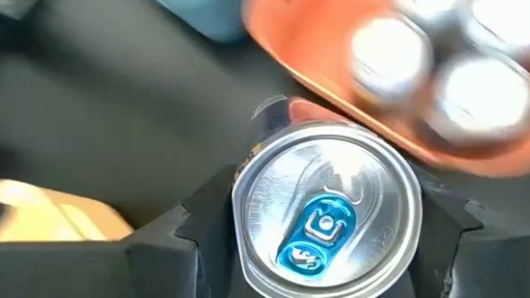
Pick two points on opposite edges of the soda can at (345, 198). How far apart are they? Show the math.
Physical size ≈ 4.7 cm
Opposite edges: (232, 198), (419, 198)
Size in the image = 419 - 232 = 187 px
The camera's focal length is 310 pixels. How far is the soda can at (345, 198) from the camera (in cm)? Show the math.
Distance = focal length · physical size / size in the image = 310 · 4.7 / 187 = 7.8 cm
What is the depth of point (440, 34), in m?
0.279
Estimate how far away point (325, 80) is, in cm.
39.5
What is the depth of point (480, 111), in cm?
23.9
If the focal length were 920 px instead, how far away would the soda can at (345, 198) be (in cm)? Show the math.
Distance = focal length · physical size / size in the image = 920 · 4.7 / 187 = 23.1 cm
